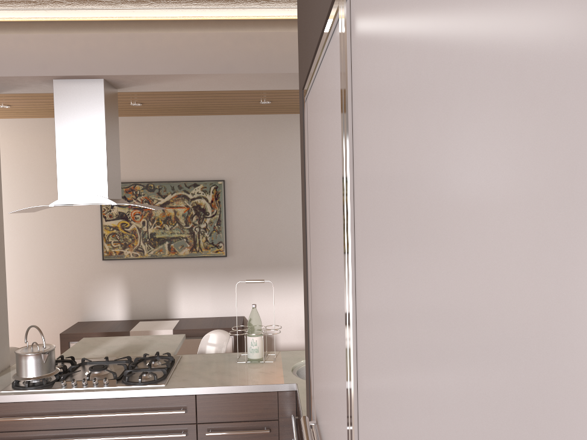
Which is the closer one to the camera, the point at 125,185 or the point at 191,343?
the point at 191,343

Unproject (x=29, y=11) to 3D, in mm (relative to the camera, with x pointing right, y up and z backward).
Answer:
(-1214, 959, -2465)

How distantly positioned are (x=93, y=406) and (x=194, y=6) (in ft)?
6.40

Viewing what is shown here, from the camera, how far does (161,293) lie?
5.56m

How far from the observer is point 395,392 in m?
0.42

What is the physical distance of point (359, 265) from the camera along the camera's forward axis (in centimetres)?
56

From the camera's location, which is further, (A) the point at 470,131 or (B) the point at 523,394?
(A) the point at 470,131

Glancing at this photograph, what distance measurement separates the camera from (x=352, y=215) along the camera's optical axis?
23.3 inches

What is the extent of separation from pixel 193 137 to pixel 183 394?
3.43 meters

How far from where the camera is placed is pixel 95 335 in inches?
197

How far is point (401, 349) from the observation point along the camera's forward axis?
40 centimetres

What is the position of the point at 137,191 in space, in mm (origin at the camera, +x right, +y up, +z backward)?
(-1601, 288, -5498)

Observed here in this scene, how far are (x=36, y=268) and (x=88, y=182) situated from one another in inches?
130

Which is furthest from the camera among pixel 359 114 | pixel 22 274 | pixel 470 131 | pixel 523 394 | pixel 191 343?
pixel 22 274

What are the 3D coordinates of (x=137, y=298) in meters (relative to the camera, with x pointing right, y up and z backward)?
(-1.62, -0.81, -5.55)

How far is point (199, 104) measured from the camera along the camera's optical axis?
16.1 ft

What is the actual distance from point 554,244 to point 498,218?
4 cm

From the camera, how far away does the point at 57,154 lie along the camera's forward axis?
267cm

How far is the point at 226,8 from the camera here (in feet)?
8.15

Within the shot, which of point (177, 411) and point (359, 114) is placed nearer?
point (359, 114)

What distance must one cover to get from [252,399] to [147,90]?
5.72 ft

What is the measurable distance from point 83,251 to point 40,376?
120 inches

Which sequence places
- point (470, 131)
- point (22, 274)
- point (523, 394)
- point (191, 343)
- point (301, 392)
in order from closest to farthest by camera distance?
1. point (523, 394)
2. point (470, 131)
3. point (301, 392)
4. point (191, 343)
5. point (22, 274)
